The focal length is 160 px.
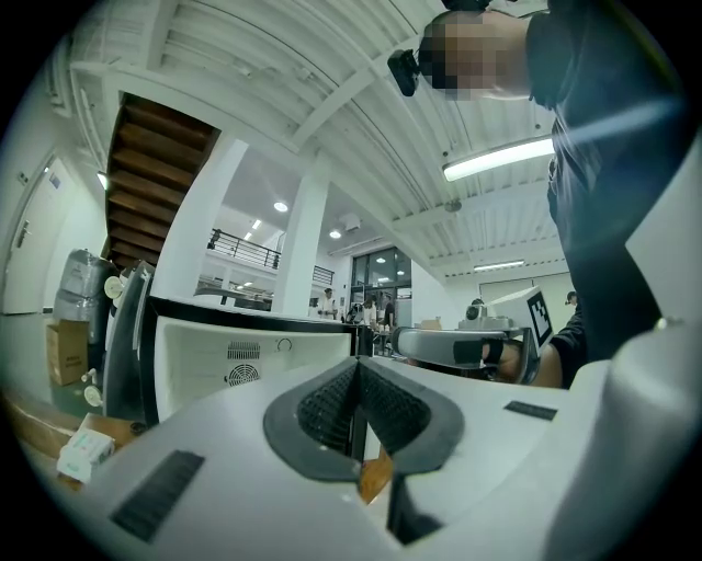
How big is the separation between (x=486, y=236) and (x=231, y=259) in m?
6.47

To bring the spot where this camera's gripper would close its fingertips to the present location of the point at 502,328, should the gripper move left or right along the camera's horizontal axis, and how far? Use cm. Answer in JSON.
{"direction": "right", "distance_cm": 13.7}

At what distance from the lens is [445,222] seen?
2.51 meters

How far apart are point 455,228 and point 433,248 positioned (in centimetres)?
84.5

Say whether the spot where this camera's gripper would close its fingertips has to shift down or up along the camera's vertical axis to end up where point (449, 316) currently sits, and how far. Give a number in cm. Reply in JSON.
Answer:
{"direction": "down", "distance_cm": 113.6}

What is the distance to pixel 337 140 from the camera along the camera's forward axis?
139.3 centimetres

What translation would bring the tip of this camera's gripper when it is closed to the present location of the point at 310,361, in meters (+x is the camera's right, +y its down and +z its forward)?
(-0.134, 0.198, 0.351)

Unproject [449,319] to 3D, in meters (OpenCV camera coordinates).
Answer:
(2.992, 1.291, 4.640)

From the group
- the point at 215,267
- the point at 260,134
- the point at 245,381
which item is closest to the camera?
the point at 245,381

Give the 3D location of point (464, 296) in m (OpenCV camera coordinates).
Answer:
(3.471, 0.575, 4.563)

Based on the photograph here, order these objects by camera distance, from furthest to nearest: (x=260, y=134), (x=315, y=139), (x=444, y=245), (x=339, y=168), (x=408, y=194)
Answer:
(x=444, y=245) > (x=408, y=194) > (x=339, y=168) > (x=315, y=139) > (x=260, y=134)

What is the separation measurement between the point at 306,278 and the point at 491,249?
4.00 m

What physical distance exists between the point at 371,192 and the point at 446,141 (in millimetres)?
1122

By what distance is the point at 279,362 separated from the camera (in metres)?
0.46

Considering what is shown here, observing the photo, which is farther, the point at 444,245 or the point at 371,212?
the point at 444,245

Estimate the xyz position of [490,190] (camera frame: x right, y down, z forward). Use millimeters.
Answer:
(1812, -1157, 1646)

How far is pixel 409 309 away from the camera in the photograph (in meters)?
5.07

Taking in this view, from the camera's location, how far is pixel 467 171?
46.65 inches

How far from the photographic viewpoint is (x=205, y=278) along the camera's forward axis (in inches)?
148.85

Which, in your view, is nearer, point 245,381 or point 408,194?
point 245,381

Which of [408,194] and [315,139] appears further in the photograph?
[408,194]

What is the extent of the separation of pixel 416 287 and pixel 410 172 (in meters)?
4.07

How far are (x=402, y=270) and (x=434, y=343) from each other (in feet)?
17.05

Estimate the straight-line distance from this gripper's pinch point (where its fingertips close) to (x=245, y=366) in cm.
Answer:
45.0

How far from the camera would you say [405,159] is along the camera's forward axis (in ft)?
5.02

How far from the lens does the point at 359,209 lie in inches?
83.26

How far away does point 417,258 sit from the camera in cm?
338.7
